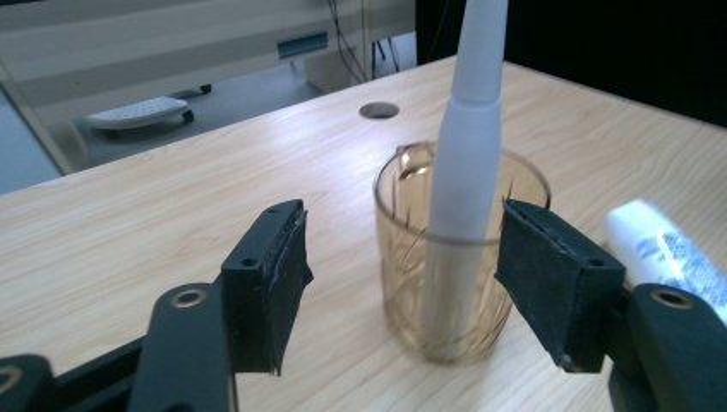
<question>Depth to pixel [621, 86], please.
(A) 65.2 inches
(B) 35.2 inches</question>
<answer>B</answer>
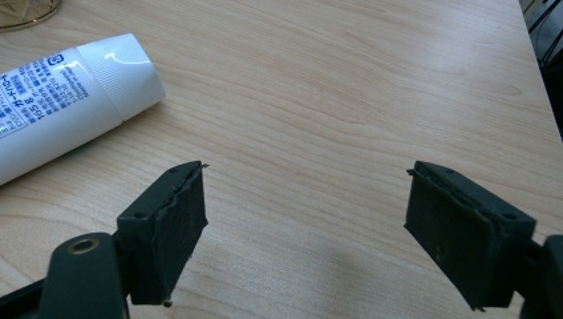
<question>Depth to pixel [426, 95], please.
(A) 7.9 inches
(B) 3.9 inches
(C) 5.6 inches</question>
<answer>A</answer>
